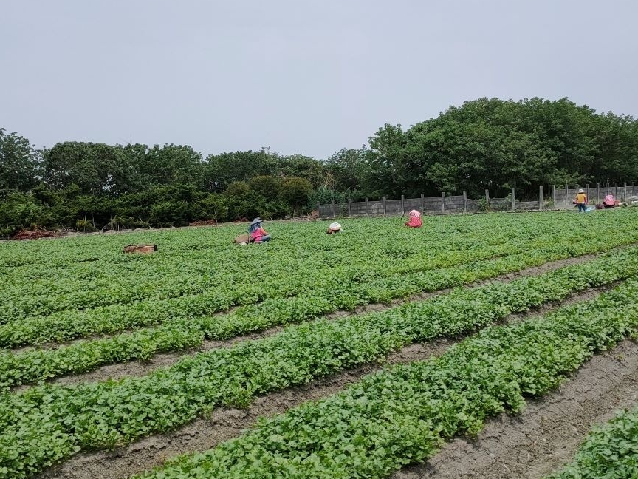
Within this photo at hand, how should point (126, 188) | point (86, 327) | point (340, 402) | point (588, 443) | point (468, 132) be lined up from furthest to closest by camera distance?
1. point (126, 188)
2. point (468, 132)
3. point (86, 327)
4. point (340, 402)
5. point (588, 443)

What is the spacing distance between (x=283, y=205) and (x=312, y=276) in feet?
148

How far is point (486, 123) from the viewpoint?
6181 centimetres

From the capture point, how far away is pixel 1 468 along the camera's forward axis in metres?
5.69

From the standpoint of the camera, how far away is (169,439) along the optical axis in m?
6.74

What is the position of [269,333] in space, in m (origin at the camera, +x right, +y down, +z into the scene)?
(-1.04, 2.02, 10.88)

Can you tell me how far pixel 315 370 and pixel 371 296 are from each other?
4.96m

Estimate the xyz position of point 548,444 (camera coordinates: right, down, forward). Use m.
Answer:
(3.05, 2.73, 6.54)

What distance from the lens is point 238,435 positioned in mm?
6860

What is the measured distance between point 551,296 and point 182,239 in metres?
24.6

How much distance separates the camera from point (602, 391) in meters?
7.92

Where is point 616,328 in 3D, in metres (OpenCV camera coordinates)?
(5.77, 1.72, 9.55)

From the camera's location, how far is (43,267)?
836 inches

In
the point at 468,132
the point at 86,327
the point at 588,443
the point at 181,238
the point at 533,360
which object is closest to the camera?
the point at 588,443

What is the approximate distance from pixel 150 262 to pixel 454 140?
43.3 metres

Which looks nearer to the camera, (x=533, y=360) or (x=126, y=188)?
(x=533, y=360)

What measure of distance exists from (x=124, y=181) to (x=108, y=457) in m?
79.8

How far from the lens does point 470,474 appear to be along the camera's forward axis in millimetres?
5911

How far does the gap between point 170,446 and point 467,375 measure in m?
4.28

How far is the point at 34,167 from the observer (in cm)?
8103

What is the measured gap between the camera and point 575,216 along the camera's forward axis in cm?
3511

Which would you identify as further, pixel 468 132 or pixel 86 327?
pixel 468 132
